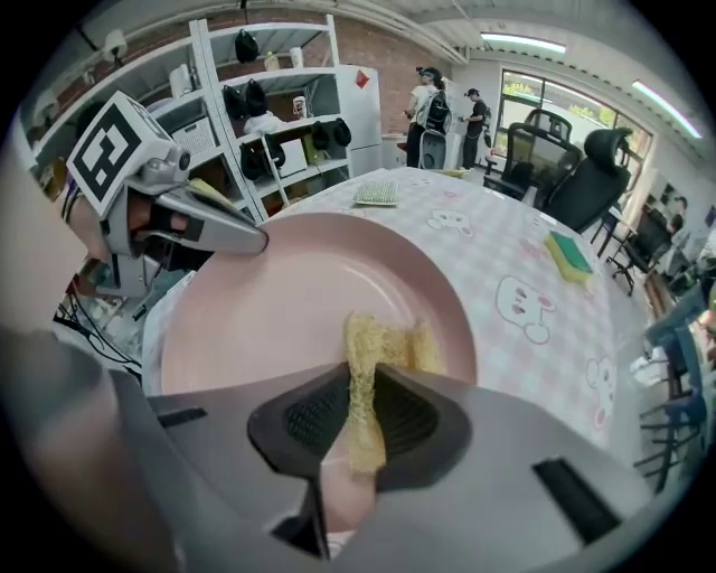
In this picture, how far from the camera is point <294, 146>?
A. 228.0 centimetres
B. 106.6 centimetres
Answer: B
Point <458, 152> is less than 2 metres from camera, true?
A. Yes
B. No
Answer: B
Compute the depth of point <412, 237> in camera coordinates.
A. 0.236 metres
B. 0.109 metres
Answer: A
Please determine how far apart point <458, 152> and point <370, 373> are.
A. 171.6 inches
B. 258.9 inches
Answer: A
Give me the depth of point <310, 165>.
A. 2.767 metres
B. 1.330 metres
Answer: B
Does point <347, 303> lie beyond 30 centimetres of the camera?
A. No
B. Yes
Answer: A
